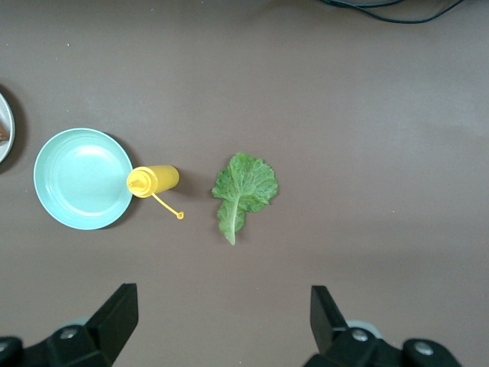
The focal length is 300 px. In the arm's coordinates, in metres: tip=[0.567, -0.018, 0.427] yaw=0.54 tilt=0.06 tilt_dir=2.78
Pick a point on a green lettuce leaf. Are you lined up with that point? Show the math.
Green lettuce leaf: at (244, 187)
Going straight down, the gripper lands at: (246, 199)
Offset right in the image ≈ -0.003 m
Offset up in the image ≈ 0.025 m
Image right, in the arm's axes = (cos(yaw), sin(yaw)) = (cos(0.54), sin(0.54)) = (0.858, 0.514)
Image up, in the arm's axes = (-sin(yaw), cos(yaw)) = (-0.514, 0.858)
Move = offset right * image right + offset up * image up = -0.003 * (0.858, 0.514) + 0.025 * (-0.514, 0.858) = (-0.015, 0.020) m
Goal = tip + move = (0.567, -0.018) + (-0.015, 0.020) = (0.552, 0.002) m
Distance to move = sqrt((-0.015)^2 + 0.020^2) = 0.025 m
Lined up (within 0.02 m)? 0.025 >= 0.02, so no
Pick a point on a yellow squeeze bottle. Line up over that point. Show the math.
Yellow squeeze bottle: at (153, 181)
Going straight down, the gripper lands at: (246, 199)
Offset right in the image ≈ -0.138 m
Offset up in the image ≈ 0.046 m
Image right, in the arm's axes = (cos(yaw), sin(yaw)) = (cos(0.54), sin(0.54)) = (0.858, 0.514)
Image up, in the arm's axes = (-sin(yaw), cos(yaw)) = (-0.514, 0.858)
Move = offset right * image right + offset up * image up = -0.138 * (0.858, 0.514) + 0.046 * (-0.514, 0.858) = (-0.142, -0.031) m
Goal = tip + move = (0.567, -0.018) + (-0.142, -0.031) = (0.425, -0.049) m
Distance to move = sqrt((-0.142)^2 + (-0.031)^2) = 0.145 m
Lined up before the move (within 0.02 m)? 0.145 >= 0.02, so no
